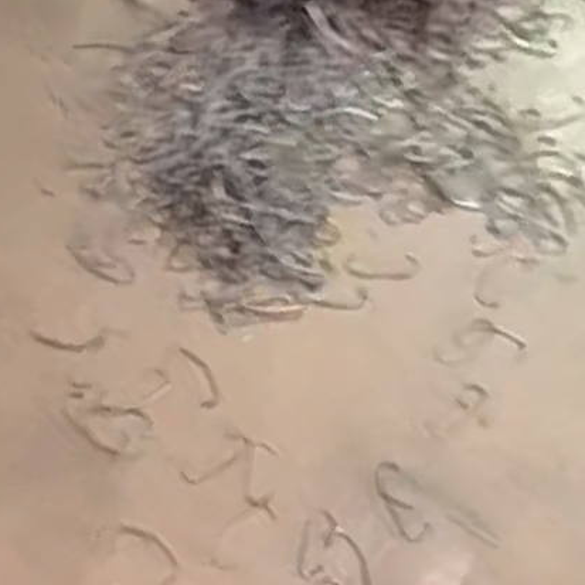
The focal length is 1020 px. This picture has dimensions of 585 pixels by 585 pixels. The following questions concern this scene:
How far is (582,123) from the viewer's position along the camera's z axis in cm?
54.5

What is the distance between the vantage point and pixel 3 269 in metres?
0.478

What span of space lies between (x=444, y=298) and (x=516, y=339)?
38 millimetres

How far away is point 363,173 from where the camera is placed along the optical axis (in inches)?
20.18

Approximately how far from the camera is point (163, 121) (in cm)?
51.5

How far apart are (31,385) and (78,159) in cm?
11.7

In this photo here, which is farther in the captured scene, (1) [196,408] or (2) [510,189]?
(2) [510,189]

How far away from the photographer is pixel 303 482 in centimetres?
45.3

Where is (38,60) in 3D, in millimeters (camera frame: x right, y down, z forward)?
(-131, -120, 520)

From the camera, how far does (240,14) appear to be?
21.38 inches

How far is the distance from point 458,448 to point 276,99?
0.192 meters

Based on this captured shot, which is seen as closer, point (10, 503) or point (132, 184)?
point (10, 503)

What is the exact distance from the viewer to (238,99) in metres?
0.515

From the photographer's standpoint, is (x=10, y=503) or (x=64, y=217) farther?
(x=64, y=217)

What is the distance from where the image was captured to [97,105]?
51.5cm

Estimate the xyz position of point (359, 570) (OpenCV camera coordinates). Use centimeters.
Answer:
(2.8, 11.8, 44.0)

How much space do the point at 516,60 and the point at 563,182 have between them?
75mm

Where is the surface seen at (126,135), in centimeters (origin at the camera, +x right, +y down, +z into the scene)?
(-8.4, -7.9, 51.0)

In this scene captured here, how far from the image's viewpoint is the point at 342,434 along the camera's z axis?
1.521 feet

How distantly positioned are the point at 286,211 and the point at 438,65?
4.94 inches

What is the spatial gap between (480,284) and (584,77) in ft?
0.470
